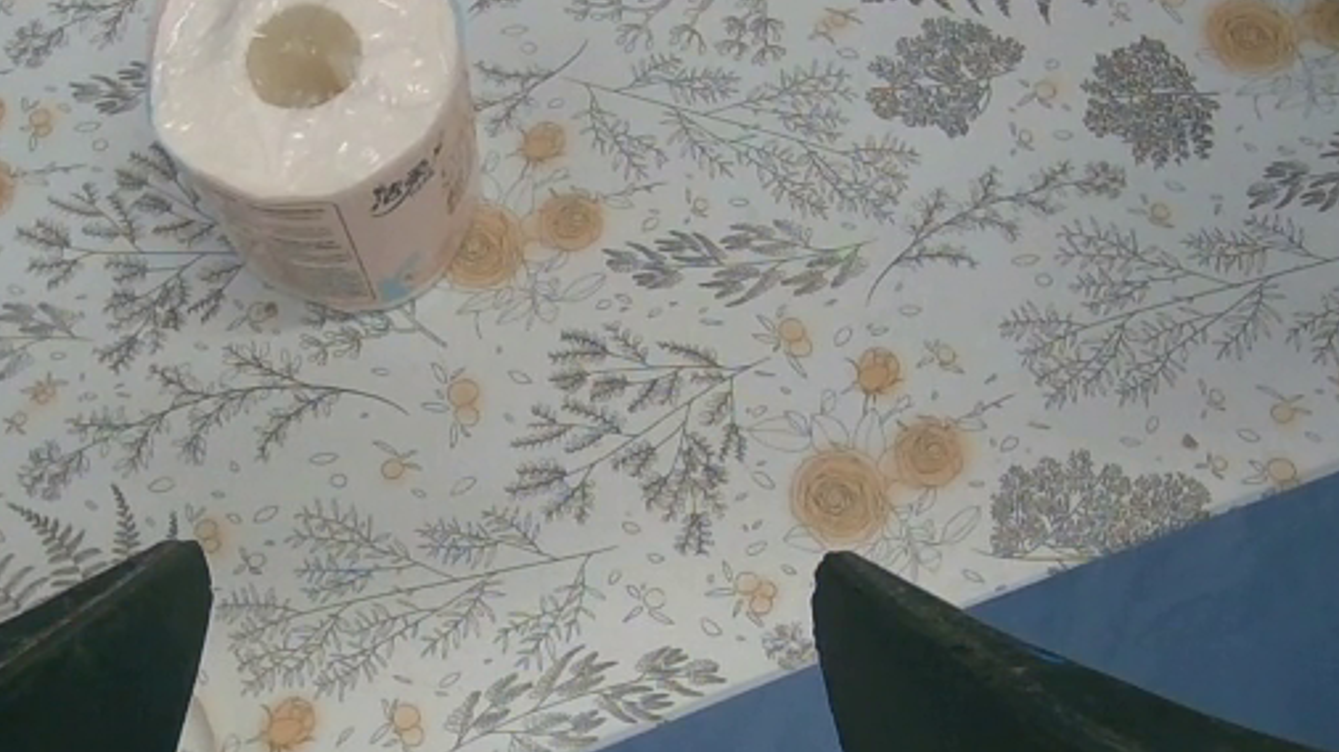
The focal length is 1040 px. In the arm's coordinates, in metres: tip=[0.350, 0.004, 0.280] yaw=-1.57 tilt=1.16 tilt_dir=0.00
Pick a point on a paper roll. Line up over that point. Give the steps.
Paper roll: pixel (310, 104)
Where the gripper would land: (516, 681)
Gap right in the image ≈ -0.069 m
Gap up in the image ≈ 0.182 m
Image right, in the arm's axes = (cos(yaw), sin(yaw)) = (cos(-1.57), sin(-1.57)) = (0.001, -1.000)
Image up, in the arm's axes = (-sin(yaw), cos(yaw)) = (1.000, 0.001)
Move = gap right × image right + gap up × image up = -0.069 × (0.001, -1.000) + 0.182 × (1.000, 0.001) = (0.182, 0.069) m
Goal = tip + move = (0.350, 0.004) + (0.182, 0.069) = (0.532, 0.073) m
Distance to move = √(0.182² + 0.069²) = 0.195 m
Lined up before the move (within 0.02 m)? 0.195 ≥ 0.02, so no
